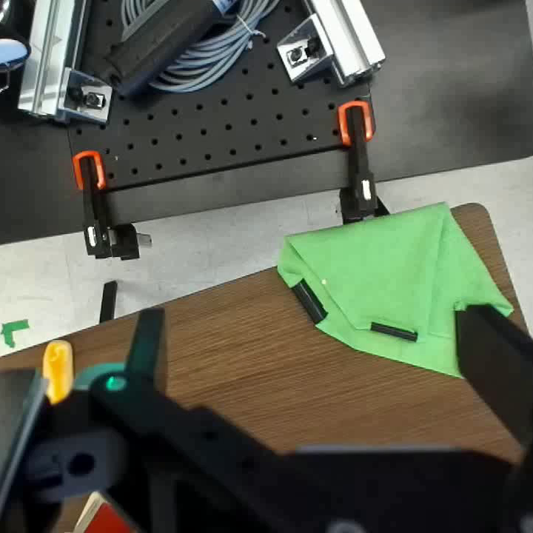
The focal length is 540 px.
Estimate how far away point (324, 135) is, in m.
0.54
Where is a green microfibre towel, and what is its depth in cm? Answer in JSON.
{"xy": [393, 271], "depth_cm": 57.7}
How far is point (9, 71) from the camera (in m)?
0.54
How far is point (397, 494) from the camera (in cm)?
8.5
